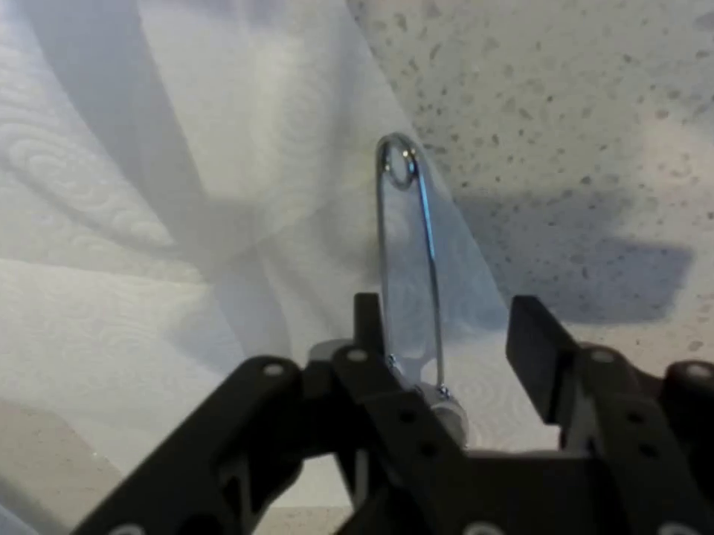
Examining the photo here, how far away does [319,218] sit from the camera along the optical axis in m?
0.189

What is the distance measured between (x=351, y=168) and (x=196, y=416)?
10.0 centimetres

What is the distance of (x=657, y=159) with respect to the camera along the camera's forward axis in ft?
0.495

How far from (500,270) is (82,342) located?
0.519 ft

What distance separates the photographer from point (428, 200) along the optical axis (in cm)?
17.5

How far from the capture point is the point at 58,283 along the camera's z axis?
0.618ft

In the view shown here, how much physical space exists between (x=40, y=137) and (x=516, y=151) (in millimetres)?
142

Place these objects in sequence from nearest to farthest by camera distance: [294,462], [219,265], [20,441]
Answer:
[294,462], [219,265], [20,441]

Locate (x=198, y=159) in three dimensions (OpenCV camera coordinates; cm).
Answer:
(-5.3, -3.6, 18.2)

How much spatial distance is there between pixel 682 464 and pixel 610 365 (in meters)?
0.039

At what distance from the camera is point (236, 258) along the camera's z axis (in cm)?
19.6

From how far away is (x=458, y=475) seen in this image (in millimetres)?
80

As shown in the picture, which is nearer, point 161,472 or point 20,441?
point 161,472

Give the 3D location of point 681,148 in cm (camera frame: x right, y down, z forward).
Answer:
(8.6, -3.2, 14.8)

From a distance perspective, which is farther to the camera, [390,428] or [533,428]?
[533,428]

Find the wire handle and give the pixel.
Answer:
[428,222]

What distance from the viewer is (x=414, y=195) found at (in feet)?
0.575

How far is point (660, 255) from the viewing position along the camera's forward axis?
0.542 ft
